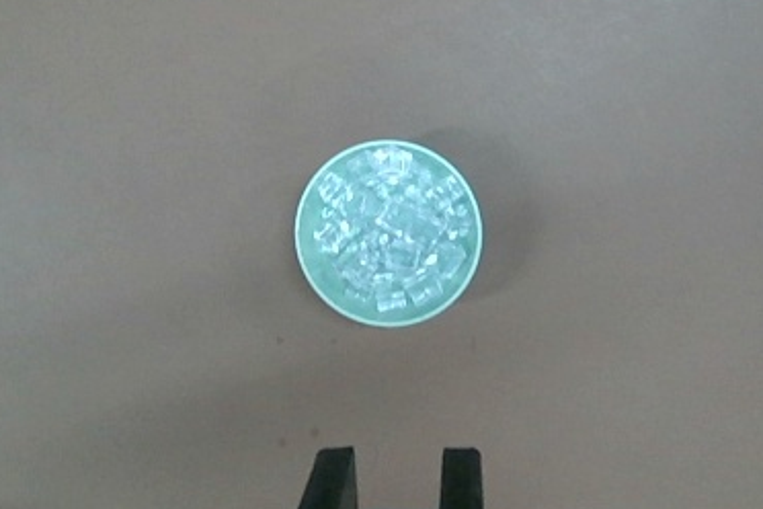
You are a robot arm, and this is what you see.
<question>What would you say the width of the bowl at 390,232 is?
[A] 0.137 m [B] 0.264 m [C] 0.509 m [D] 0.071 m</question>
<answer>[A] 0.137 m</answer>
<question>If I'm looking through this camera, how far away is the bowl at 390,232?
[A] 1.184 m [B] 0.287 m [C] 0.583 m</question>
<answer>[C] 0.583 m</answer>
